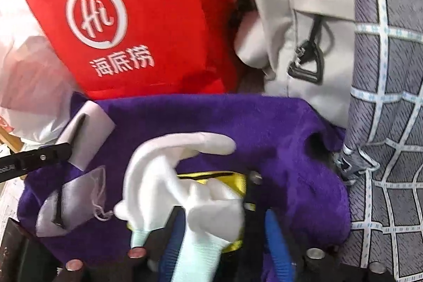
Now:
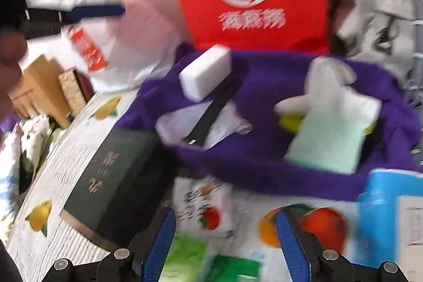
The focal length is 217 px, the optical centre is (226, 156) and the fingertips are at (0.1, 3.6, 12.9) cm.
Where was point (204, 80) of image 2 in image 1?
[79, 147]
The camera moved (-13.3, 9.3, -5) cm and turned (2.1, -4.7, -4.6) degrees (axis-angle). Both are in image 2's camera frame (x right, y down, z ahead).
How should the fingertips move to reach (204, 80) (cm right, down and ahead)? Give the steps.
Match in image 1: (79, 147)
Lens distortion: too large to triangulate
Depth by eye ~ 28.8 cm
Right of the camera ~ -3.1 cm
Down from the camera ~ -10.6 cm
From the fingertips = (right, down, depth) - fingertips = (-3.1, -10.6, 28.8) - (0.1, 3.6, 12.9) = (-3.2, -14.2, 15.9) cm
Between the fingers? no
